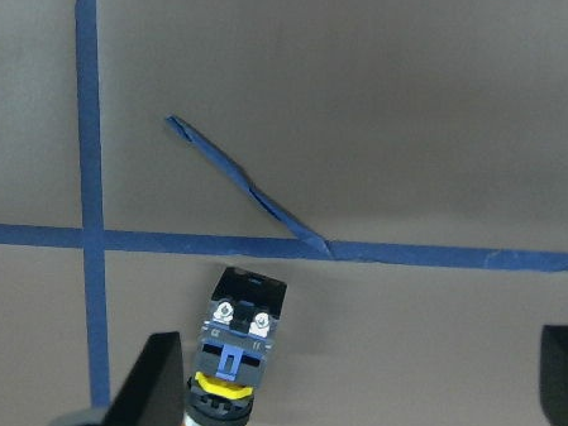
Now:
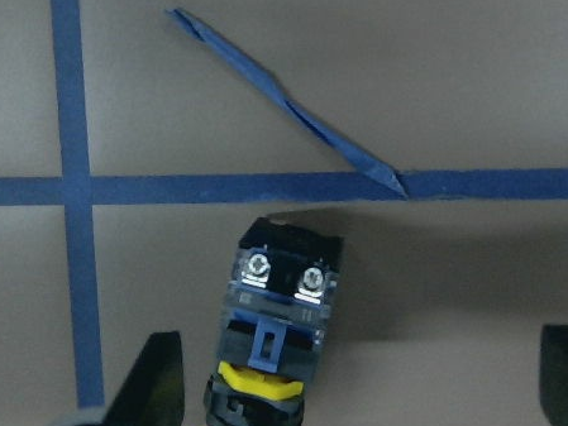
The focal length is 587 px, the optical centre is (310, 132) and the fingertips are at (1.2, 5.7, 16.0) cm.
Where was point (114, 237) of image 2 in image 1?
[120, 273]
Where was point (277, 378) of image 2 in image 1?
[235, 384]
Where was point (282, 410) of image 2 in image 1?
[238, 405]
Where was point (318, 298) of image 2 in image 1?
[264, 334]
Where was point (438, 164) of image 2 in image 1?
[356, 238]
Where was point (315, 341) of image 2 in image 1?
[261, 361]
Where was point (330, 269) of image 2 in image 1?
[274, 317]
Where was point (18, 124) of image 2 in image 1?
[50, 189]
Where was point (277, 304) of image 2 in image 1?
[237, 337]
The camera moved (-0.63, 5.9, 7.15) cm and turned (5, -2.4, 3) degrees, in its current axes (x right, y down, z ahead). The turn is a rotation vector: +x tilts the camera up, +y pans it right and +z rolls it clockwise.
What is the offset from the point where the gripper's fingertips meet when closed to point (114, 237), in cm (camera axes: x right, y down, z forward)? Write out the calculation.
In image 1: (120, 273)
Lens distortion: small
Corrected for the turn = (120, 273) rotated by (-5, 2.4, -3) degrees = (151, 336)
Shift in y = 336 − 237 = 99 px
Pixels from centre = 336 − 132 = 204 px
Depth = (focal length × move down − pixels from centre × move ahead) ÷ shift = (587 × 5.9 − 204 × 7.15) ÷ 99 = (3463.3 − 1458.6) ÷ 99 = 2004.7 ÷ 99 = 20.2 cm
Right of the camera = (x − centre x) × depth ÷ focal length = (114 − 310) × 20.2 ÷ 587 = -6.7 cm
Down from the camera = (y − centre y) × depth ÷ focal length = (237 − 132) × 20.2 ÷ 587 = 3.6 cm
Offset = (right, down, depth) − fingertips = (-6.7, 3.6, 20.2) − (1.2, 5.7, 16.0) = (-7.9, -2.1, 4.2) cm
Between the fingers? no
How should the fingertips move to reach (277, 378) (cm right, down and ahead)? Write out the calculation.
In image 1: (235, 384)
Lens distortion: small
Corrected for the turn = (235, 384) rotated by (-5, 2.4, -3) degrees = (272, 449)
Shift in y = 449 − 378 = 71 px
Pixels from centre = 449 − 132 = 317 px
Depth = (focal length × move down − pixels from centre × move ahead) ÷ shift = (587 × 5.9 − 317 × 7.15) ÷ 71 = (3463.3 − 2266.55) ÷ 71 = 1196.75 ÷ 71 = 16.9 cm
Right of the camera = (x − centre x) × depth ÷ focal length = (277 − 310) × 16.9 ÷ 587 = -1.0 cm
Down from the camera = (y − centre y) × depth ÷ focal length = (378 − 132) × 16.9 ÷ 587 = 7.1 cm
Offset = (right, down, depth) − fingertips = (-1.0, 7.1, 16.9) − (1.2, 5.7, 16.0) = (-2.2, 1.4, 0.9) cm
Between the fingers? maybe
